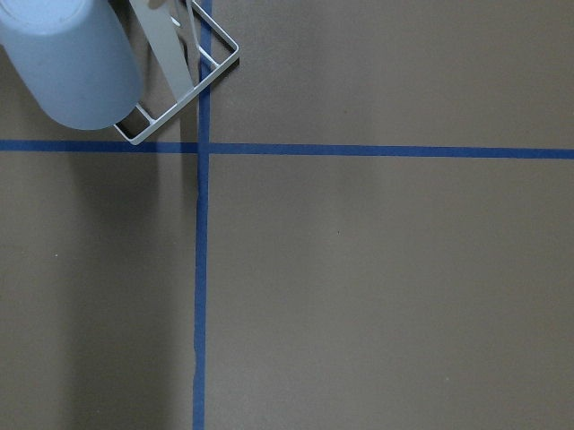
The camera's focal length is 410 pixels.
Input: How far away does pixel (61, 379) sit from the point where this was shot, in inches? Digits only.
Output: 14.0
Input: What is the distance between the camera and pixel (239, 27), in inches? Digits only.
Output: 15.4
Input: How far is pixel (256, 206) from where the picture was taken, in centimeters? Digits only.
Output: 38.3
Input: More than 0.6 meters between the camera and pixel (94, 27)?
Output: nope
